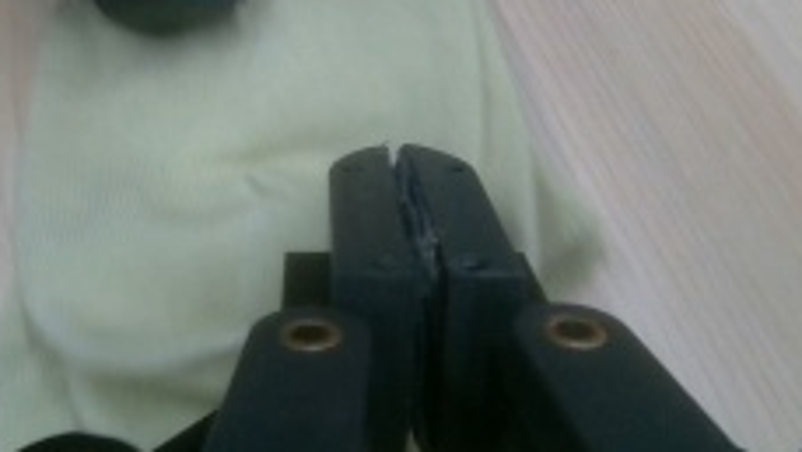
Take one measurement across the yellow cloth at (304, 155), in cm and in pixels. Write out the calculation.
True size ≈ 9.8 cm
Endpoints: (19, 260), (512, 80)
Size in pixels = √((512 - 19)² + (260 - 80)²) = 525 px
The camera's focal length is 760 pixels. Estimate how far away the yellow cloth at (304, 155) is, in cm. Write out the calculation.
Distance = focal length × true size / size in pixels = 760 × 9.8 / 525 = 14.2 cm
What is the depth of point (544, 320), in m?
0.065
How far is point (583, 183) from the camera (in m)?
0.139
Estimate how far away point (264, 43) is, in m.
0.153
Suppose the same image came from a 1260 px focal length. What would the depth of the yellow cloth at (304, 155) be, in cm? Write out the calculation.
Distance = focal length × true size / size in pixels = 1260 × 9.8 / 525 = 23.5 cm
